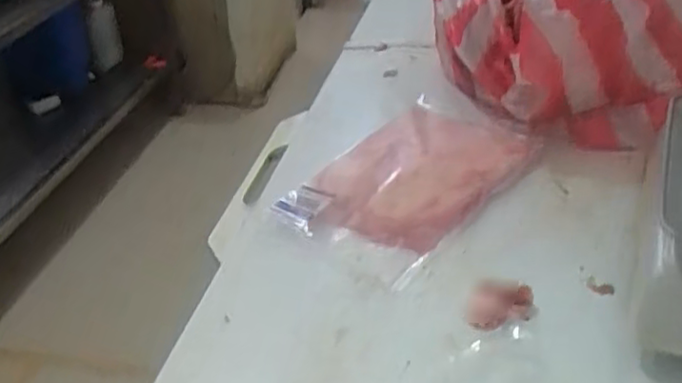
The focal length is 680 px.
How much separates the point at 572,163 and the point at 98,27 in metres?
1.835

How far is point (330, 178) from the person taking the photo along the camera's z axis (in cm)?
71.3

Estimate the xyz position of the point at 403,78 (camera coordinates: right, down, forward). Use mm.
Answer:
(91, -164, 994)

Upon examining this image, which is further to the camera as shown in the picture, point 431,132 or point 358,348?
point 431,132

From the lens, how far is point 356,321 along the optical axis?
56.8 centimetres

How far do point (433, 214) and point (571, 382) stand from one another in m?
0.198

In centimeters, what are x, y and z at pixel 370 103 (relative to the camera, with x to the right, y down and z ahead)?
(4.5, -13.6, 105.7)

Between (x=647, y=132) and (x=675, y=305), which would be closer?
(x=675, y=305)

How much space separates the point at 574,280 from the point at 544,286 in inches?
1.13

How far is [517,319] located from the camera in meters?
0.541

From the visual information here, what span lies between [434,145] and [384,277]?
0.567ft

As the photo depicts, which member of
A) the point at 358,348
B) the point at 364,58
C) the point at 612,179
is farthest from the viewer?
the point at 364,58

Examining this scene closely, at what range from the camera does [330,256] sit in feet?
2.075

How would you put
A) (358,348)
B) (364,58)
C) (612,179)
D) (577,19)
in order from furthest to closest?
1. (364,58)
2. (612,179)
3. (577,19)
4. (358,348)

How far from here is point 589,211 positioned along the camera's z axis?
653 millimetres

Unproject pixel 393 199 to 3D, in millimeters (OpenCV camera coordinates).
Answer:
(50, 8, 648)

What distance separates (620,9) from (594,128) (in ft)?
0.493

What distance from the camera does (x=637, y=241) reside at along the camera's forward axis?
59.4cm

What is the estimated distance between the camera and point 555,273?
0.586m

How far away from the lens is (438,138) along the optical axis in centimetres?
71.1

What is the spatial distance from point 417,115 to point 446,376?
352 millimetres

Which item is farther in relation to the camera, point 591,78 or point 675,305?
point 591,78

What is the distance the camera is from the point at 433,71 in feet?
3.162
